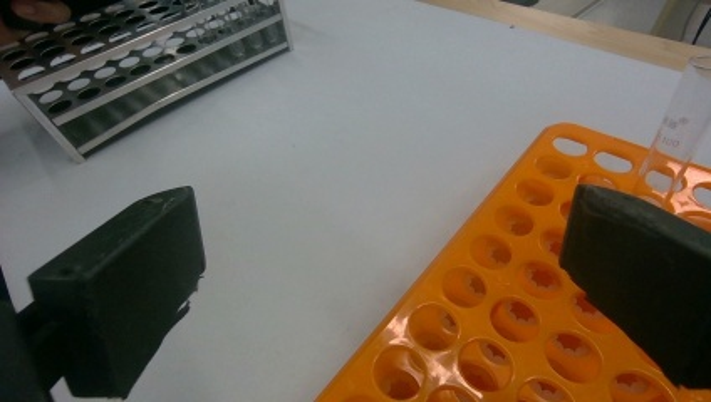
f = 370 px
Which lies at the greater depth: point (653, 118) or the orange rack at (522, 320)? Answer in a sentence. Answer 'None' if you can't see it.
I'd go with point (653, 118).
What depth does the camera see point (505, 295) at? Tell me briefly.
Maybe 5.8 in.
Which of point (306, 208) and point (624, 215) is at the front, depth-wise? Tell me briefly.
Point (624, 215), it seems.
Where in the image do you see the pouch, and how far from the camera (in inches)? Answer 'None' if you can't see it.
None
